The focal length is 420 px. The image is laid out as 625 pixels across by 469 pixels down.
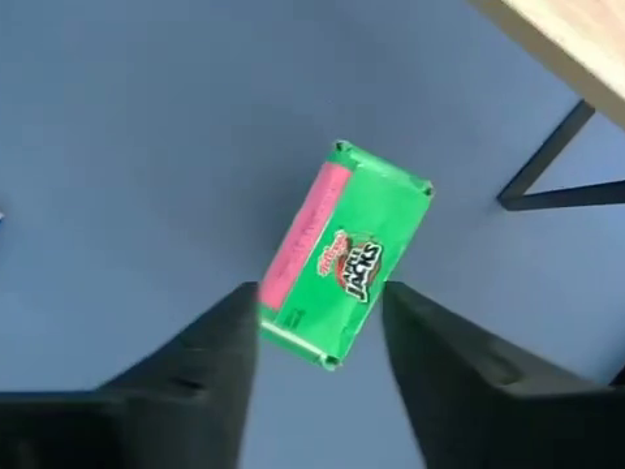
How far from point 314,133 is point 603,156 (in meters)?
0.18

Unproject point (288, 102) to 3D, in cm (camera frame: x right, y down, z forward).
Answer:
(-1.6, -8.5, 27.5)

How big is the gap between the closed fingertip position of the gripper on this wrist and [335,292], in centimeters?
3.6

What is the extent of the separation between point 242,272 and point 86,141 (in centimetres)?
13.8

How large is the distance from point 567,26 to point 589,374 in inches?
8.99

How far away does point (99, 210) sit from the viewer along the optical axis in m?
0.28

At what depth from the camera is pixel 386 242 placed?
145mm

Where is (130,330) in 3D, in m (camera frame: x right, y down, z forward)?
(-0.123, 0.065, 0.281)

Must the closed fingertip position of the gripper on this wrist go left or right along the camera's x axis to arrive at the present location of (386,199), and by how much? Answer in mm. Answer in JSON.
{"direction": "right", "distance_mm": 19}

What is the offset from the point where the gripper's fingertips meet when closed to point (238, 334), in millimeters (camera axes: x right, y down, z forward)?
(-19, -1, -30)

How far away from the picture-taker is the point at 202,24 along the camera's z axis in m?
0.28

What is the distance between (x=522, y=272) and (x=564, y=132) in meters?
0.09

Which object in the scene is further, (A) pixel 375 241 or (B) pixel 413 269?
(B) pixel 413 269

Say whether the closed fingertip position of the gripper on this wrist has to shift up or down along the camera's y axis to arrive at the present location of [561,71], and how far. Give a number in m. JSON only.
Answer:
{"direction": "up", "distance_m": 0.067}

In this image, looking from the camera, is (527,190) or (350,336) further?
(527,190)

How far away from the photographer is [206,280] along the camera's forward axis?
0.914 ft

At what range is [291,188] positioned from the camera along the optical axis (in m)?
0.28

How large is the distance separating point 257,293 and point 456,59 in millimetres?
234

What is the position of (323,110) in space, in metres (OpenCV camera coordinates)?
(0.007, -0.079, 0.274)

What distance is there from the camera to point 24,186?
282 mm

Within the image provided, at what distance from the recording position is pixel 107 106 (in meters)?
0.28

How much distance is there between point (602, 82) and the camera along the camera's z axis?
12.3 centimetres

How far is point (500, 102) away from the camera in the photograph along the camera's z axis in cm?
26.9

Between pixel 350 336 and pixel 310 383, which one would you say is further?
pixel 310 383

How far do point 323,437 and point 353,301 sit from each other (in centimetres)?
17.1
